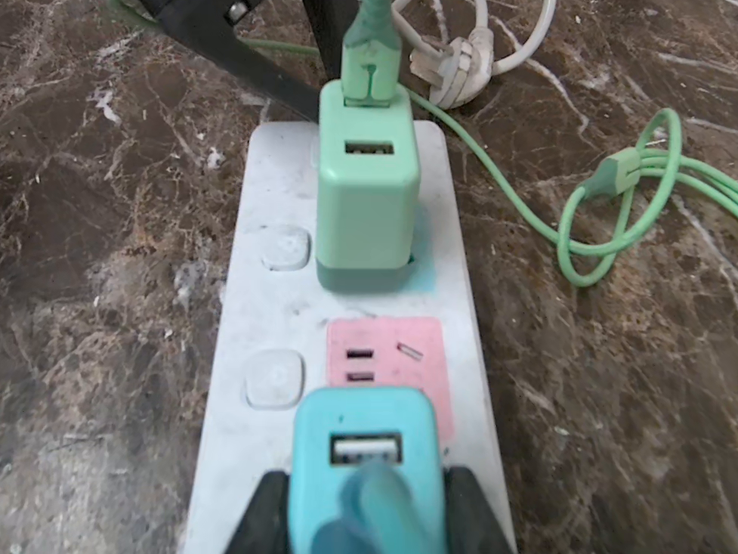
Looking at this photo, is the end plug at (371, 66) or the spot at pixel (680, 376) farther from where the picture was taken? Format: JSON

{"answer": "spot at pixel (680, 376)"}

Who's closer to the camera, the spot at pixel (328, 376) or the spot at pixel (733, 10)? Format: JSON

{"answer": "spot at pixel (328, 376)"}

I'd like the distance from the camera to the spot at pixel (163, 258). Measure in millimeters. Format: JSON

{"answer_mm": 201}

Give the depth of the spot at pixel (721, 99) relative to the camera. Measure in millimeters. Format: JSON

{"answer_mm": 259}

Roughly how far is the end plug at (371, 66) from the spot at pixel (163, 258) in the actual scene (millimeters)? Format: JSON

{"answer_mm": 120}

Guess how far the spot at pixel (715, 547) is from the lens. Measure in millimeters. Format: JSON

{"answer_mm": 155}

Camera distance of the spot at pixel (717, 75) (millimeters)? Format: JSON

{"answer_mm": 271}

